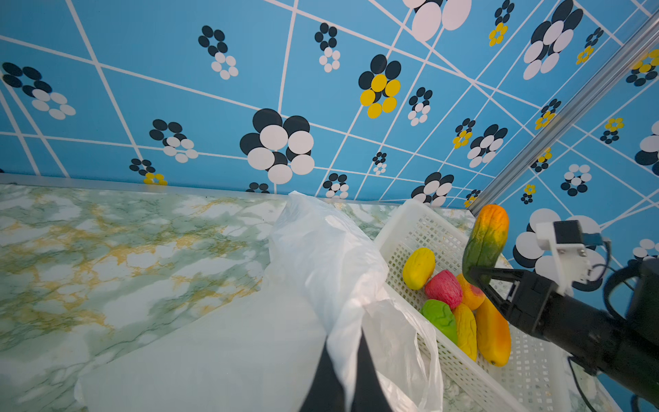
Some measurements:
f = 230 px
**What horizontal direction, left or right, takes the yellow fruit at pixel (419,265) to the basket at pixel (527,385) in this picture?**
Right

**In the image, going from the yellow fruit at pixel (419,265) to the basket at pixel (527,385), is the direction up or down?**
Down

